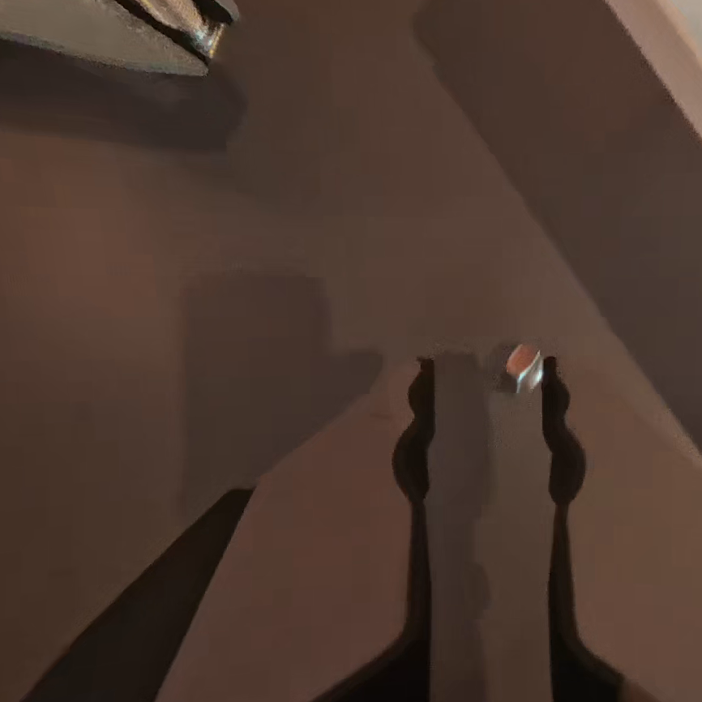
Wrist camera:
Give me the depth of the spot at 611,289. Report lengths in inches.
about 8.2 in
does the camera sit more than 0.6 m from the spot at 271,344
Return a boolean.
false
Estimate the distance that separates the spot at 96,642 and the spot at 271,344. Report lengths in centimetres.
about 16.9 cm
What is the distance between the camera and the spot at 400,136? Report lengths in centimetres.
about 23.4 cm
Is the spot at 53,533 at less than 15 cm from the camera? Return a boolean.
false
